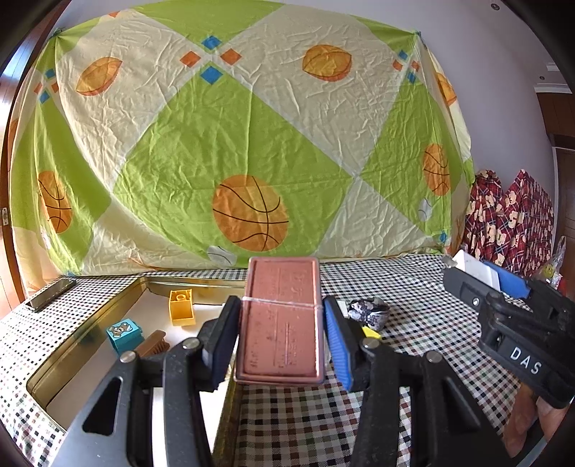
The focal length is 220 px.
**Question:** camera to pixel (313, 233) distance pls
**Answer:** Close to 47.8 centimetres.

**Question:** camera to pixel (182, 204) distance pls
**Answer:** Close to 40.1 centimetres.

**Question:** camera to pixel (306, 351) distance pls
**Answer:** Close to 9.5 centimetres.

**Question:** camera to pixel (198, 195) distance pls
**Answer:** Close to 40.5 centimetres.

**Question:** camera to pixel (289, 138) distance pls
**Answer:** Close to 41.4 centimetres.

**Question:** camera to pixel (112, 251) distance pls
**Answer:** Close to 40.2 centimetres.

